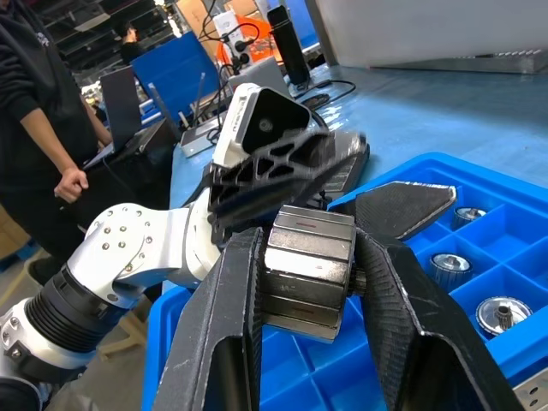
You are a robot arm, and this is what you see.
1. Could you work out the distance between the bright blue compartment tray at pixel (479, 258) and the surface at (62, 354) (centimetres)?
30.8 centimetres
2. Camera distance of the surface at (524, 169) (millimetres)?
367 millimetres
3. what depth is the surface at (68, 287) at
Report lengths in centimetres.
22.3 centimetres
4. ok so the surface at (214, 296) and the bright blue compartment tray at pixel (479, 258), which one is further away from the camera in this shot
the bright blue compartment tray at pixel (479, 258)
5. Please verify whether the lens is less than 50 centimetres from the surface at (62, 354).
yes
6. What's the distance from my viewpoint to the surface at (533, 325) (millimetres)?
184 millimetres
